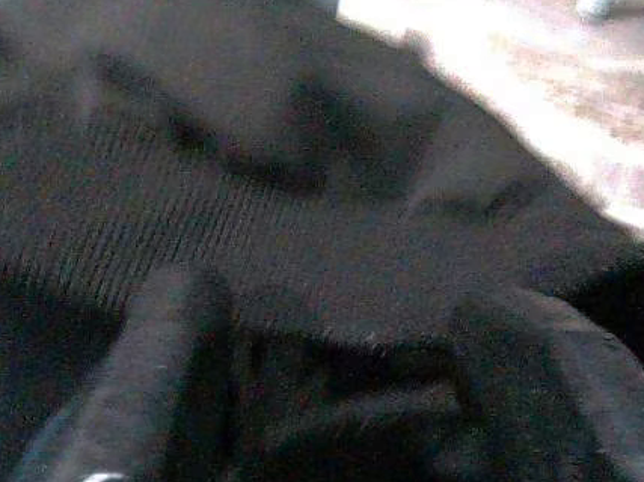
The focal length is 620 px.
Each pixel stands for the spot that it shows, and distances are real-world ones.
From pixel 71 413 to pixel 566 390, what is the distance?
2.10 inches

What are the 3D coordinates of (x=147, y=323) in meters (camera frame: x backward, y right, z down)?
(-0.074, -0.021, 0.010)

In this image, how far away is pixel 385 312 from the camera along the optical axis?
11.0 centimetres

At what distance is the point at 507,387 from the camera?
0.081 m

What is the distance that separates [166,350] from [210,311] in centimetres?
1.5

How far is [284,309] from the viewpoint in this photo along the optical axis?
0.362 feet

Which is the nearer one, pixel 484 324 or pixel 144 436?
pixel 144 436

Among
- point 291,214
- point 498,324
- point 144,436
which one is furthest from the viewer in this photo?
point 291,214

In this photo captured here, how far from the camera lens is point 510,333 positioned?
0.083 m

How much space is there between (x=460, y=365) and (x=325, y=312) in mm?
26

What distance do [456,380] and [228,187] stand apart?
6.0 centimetres

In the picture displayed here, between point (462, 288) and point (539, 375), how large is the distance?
0.136 feet

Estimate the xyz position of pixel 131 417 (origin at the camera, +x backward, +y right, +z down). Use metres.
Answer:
(-0.058, -0.019, 0.017)

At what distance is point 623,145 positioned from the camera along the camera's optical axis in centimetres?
109.9

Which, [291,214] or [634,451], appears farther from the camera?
[291,214]

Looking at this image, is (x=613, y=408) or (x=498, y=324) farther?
(x=498, y=324)

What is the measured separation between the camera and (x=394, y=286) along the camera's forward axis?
0.116m

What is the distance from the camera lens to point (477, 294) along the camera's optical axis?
98 millimetres

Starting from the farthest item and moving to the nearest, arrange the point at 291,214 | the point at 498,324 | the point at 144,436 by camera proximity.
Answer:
the point at 291,214 > the point at 498,324 > the point at 144,436

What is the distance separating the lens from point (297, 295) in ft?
0.371

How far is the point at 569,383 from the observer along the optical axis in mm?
67

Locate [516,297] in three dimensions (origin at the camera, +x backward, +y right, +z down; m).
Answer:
(-0.090, 0.029, 0.008)

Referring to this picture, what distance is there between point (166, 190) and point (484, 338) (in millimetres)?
63
